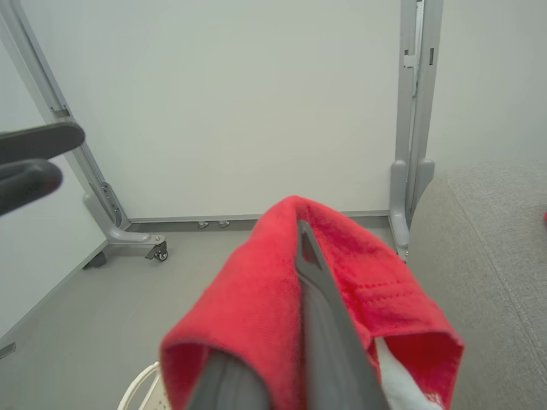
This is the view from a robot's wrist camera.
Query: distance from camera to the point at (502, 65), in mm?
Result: Approx. 579mm.
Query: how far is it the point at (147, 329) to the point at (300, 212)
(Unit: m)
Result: Approx. 0.757m.
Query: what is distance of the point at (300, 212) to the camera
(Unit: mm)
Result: Approx. 108mm.
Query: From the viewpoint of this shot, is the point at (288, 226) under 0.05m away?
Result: No.
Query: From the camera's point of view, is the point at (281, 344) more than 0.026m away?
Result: Yes.
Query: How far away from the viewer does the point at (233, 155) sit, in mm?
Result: Approx. 835mm.
